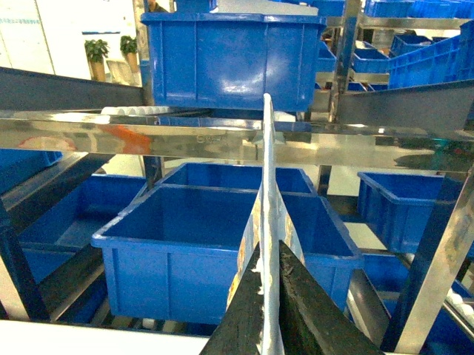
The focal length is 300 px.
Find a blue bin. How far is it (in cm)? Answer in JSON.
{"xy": [218, 61], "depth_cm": 58.5}
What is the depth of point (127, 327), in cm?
61.8
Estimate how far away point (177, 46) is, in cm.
58.3
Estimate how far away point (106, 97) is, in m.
0.797
